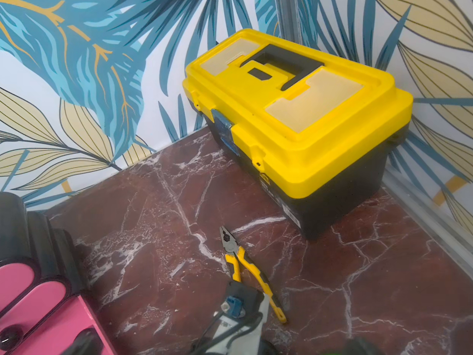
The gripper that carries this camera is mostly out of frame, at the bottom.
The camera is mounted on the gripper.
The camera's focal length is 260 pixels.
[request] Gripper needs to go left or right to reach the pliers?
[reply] right
